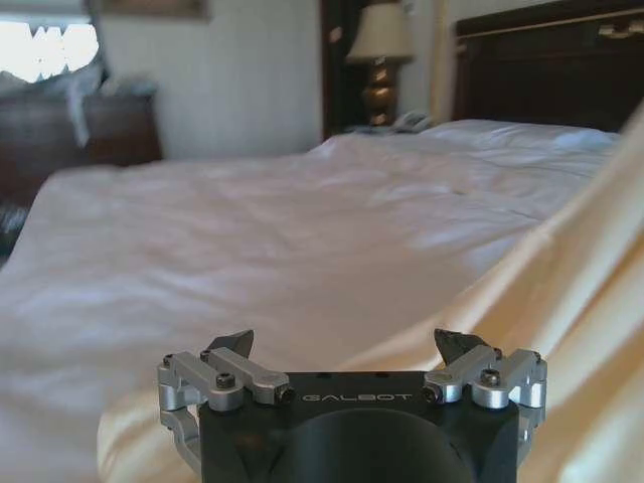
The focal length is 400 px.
Input: Is the surface at (415, 129) more distant from the camera than 3m?
Output: no
Input: Is the surface at (110, 244) more distant from the camera than 2m?
Output: no
Input: Is the surface at (232, 34) more distant from the camera than 2m?
Output: yes
Input: Is the surface at (11, 146) more distant from the camera than 1.4m?
Output: yes
